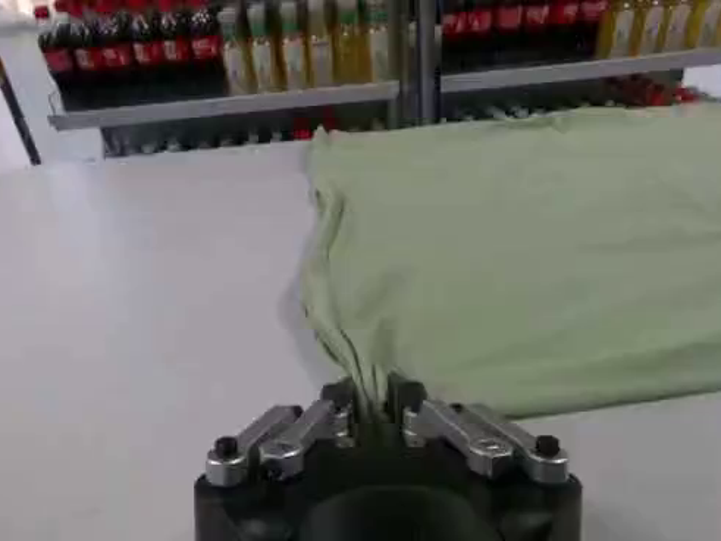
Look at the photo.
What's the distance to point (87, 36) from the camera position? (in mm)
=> Looks like 1079 millimetres.
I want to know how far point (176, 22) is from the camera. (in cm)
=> 109.9 centimetres or so.
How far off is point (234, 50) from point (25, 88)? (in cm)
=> Approximately 58.3 centimetres.
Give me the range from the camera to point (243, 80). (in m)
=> Its depth is about 1.163 metres.
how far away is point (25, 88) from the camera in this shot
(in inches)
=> It's roughly 48.2 inches from the lens.
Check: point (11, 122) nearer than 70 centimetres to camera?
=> nope
